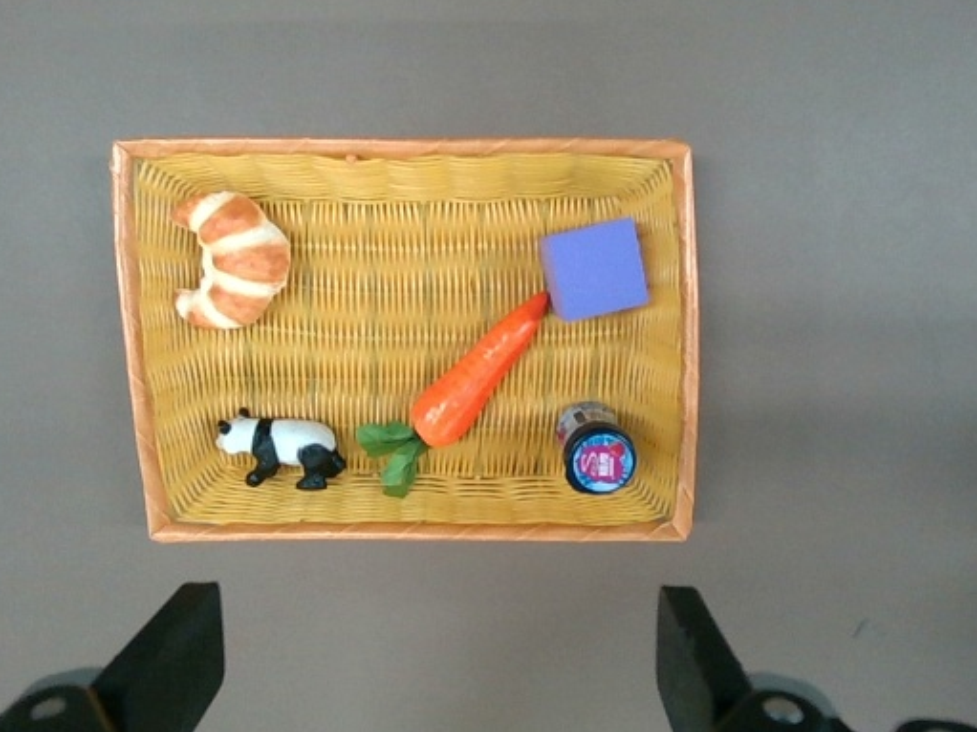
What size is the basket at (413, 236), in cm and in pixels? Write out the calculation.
Actual span: about 40.0 cm
Edges: (125, 341), (697, 339)
Apparent span = sqrt((697 - 125)^2 + (341 - 339)^2) = 572 px
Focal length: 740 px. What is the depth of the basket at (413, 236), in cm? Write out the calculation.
Distance = focal length * actual span / apparent span = 740 * 40.0 / 572 = 51.7 cm
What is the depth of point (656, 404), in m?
0.554
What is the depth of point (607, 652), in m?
0.618
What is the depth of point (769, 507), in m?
0.603
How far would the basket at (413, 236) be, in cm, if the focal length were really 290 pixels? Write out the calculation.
Distance = focal length * actual span / apparent span = 290 * 40.0 / 572 = 20.3 cm
